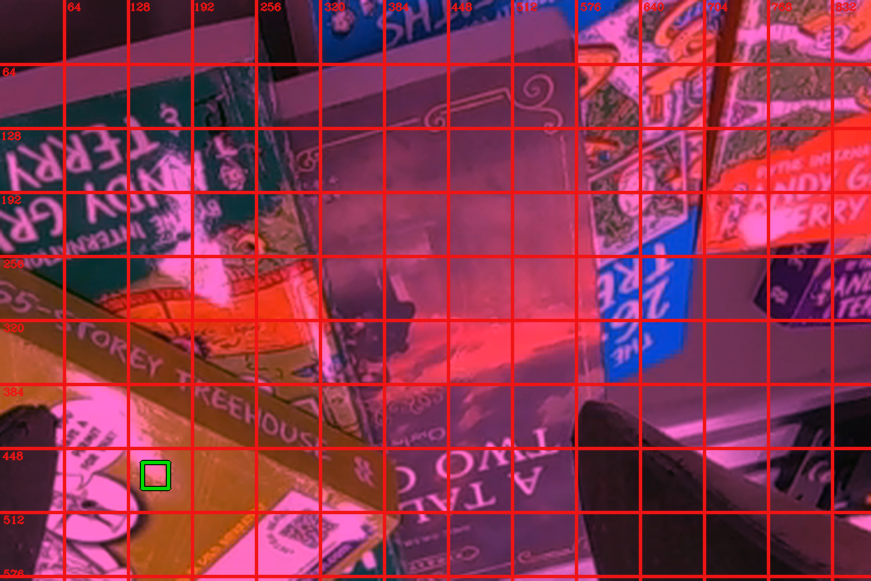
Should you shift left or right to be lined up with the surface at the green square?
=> Left for the surface at the green square.
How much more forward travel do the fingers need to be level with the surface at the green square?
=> 1.2 inches more.
